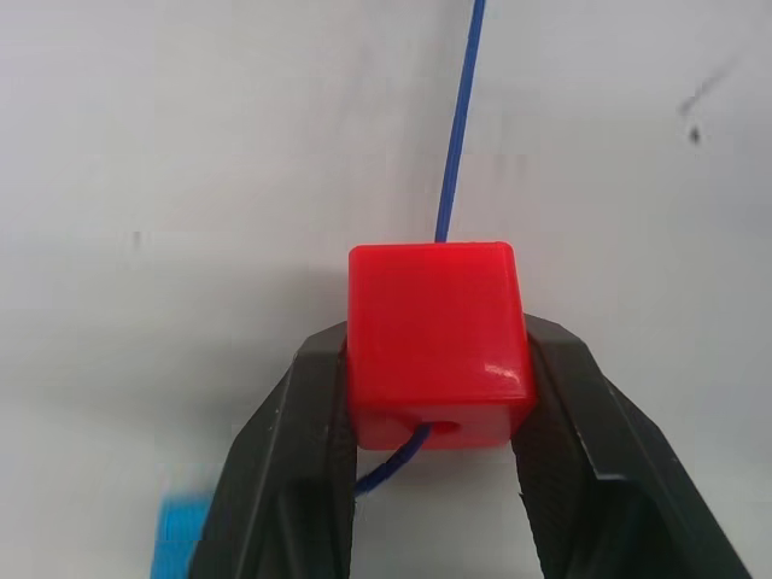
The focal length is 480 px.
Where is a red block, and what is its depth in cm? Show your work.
Location: (438, 343)
Endpoints: (347, 348), (526, 343)
Size in pixels = √((526 - 347)² + (348 - 343)²) = 179 px
Physical size ≈ 2.8 cm
Depth = focal length × physical size / size in pixels = 480 × 2.8 / 179 = 7.5 cm
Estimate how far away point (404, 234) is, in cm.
11.4
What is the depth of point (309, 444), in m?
0.061
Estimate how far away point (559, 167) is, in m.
0.117
